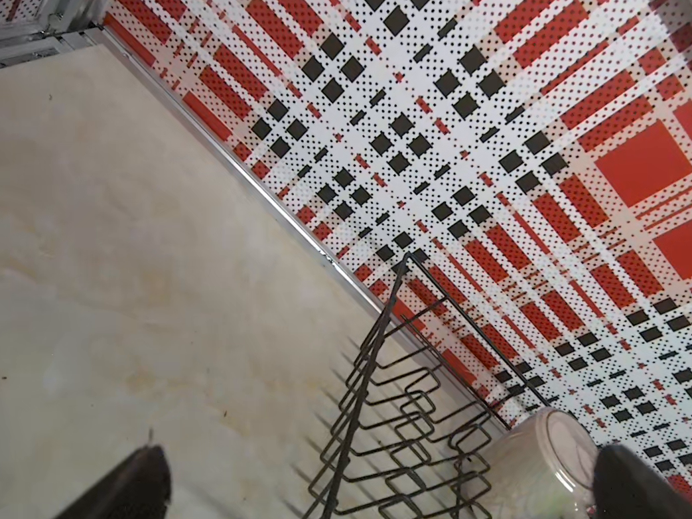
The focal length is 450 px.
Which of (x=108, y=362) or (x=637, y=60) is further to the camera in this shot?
(x=637, y=60)

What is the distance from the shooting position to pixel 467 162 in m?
0.50

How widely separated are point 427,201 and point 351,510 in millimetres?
316

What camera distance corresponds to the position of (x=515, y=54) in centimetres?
41.8

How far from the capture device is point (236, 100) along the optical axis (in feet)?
1.75

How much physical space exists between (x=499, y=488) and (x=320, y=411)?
196 millimetres

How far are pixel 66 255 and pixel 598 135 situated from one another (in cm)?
49.3

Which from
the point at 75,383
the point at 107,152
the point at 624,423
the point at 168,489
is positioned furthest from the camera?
the point at 624,423

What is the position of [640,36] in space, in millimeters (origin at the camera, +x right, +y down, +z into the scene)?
(273, -193, 376)

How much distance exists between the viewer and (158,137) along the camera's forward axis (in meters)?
0.47

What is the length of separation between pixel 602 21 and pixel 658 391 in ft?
1.54

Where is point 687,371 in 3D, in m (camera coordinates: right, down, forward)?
(0.447, 0.135, 0.562)

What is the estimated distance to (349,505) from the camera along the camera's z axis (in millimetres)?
414

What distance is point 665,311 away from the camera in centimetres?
52.5

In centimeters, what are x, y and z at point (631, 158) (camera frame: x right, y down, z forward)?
(30.1, -9.9, 43.9)

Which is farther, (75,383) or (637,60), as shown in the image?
(637,60)

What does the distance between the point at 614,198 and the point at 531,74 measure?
16.3cm

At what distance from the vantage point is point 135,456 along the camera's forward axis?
9.3 centimetres

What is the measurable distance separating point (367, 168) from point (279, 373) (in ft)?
0.81

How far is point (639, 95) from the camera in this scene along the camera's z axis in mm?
403

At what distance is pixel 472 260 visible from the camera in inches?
22.48

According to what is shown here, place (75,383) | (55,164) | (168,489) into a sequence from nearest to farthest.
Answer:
(168,489)
(75,383)
(55,164)

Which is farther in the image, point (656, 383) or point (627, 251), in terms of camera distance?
point (656, 383)
